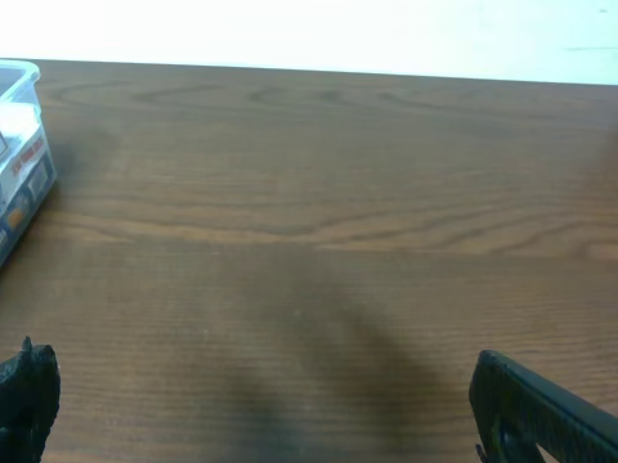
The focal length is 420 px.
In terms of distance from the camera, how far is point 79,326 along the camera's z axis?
0.253 metres

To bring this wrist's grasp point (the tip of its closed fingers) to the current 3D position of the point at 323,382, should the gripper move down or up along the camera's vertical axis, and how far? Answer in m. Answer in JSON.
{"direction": "down", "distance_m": 0.055}

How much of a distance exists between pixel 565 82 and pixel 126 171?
0.614 m

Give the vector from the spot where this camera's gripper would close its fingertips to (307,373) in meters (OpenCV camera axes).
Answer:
(0.009, 0.051, 0.158)

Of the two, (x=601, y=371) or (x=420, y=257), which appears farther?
(x=420, y=257)

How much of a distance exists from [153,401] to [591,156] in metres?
0.498

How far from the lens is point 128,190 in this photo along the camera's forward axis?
353mm

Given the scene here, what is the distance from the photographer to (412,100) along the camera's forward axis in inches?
21.28

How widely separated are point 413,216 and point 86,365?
0.276 m

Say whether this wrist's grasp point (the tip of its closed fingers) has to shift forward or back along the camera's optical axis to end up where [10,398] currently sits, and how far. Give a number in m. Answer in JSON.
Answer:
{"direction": "back", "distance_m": 0.022}

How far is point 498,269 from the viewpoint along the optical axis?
33.6cm

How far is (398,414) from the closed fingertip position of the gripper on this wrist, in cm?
17.3

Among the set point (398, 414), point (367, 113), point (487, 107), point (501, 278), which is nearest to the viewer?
point (398, 414)

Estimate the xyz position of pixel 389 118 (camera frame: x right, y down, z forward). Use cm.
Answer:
(9.2, -13.2, 50.0)

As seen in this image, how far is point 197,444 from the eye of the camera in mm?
214

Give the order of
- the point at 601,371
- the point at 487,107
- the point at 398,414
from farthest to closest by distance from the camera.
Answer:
the point at 487,107, the point at 601,371, the point at 398,414

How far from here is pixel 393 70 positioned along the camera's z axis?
598 mm

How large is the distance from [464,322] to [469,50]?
1.446 feet

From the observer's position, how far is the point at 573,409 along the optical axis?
0.235 ft

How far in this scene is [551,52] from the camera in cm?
60.1

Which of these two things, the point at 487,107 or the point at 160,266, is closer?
the point at 160,266

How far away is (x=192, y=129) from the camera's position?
0.439 m

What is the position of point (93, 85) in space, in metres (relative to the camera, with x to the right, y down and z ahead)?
(-0.269, -0.182, 0.492)

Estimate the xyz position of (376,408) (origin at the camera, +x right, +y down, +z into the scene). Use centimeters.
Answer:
(3.8, 10.1, 24.2)

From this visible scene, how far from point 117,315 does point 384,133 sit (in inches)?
13.30

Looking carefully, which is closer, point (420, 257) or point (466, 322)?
point (466, 322)

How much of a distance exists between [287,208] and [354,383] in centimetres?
16.1
